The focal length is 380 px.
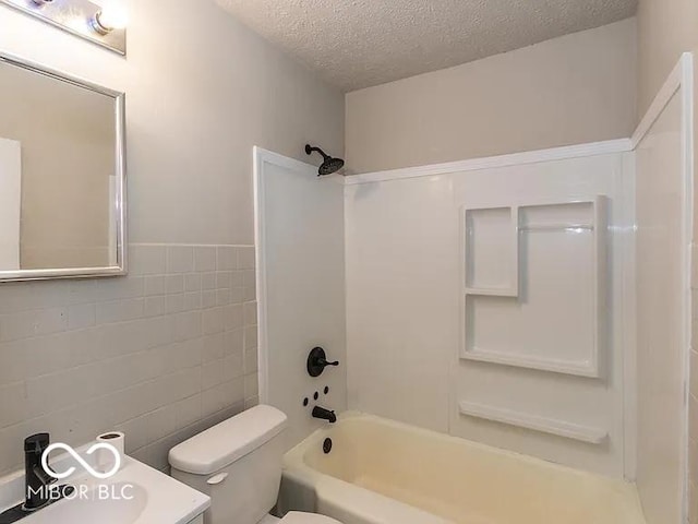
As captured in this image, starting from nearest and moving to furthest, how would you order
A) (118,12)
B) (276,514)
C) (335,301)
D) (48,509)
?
1. (48,509)
2. (118,12)
3. (276,514)
4. (335,301)

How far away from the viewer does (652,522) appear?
1300 millimetres

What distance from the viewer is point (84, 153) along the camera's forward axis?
1131mm

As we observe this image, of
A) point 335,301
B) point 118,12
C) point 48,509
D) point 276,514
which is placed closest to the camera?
point 48,509

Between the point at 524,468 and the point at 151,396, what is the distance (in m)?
1.71

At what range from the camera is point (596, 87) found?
1.70 metres

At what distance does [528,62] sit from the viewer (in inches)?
72.3

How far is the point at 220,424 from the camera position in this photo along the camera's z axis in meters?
1.47

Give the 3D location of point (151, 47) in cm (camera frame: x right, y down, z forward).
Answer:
(-68, -74, 130)

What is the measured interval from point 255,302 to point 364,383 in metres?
0.99

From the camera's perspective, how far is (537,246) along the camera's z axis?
1.82 metres

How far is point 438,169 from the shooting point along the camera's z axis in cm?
207

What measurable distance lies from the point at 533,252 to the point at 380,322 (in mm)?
933

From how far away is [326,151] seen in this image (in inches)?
87.0

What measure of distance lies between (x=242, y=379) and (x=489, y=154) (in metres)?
1.61

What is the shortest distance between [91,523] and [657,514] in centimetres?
171

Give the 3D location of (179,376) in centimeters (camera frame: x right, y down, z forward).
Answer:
(-62, 42, 139)

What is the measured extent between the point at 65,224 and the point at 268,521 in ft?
4.10

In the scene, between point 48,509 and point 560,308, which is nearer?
point 48,509

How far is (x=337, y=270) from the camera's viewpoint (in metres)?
2.31

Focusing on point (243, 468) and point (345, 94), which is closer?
point (243, 468)

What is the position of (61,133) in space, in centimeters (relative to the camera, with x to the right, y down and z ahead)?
(-82, -37, 108)

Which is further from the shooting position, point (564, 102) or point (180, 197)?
point (564, 102)
